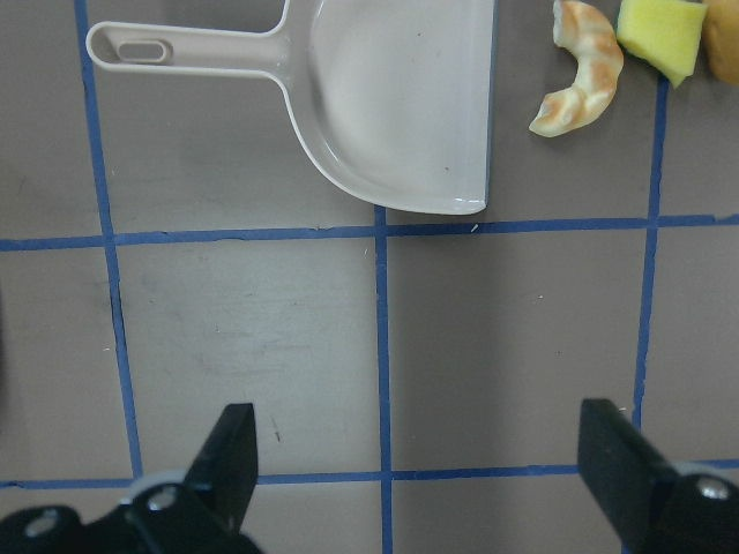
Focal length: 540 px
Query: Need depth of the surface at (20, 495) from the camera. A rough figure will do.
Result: 53 cm
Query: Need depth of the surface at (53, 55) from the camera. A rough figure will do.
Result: 44 cm
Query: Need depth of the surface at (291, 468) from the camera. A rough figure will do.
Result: 52 cm
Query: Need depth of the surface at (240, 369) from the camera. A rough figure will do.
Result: 50 cm
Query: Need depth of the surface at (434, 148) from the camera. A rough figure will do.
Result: 46 cm
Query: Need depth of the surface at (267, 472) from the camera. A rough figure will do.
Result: 52 cm
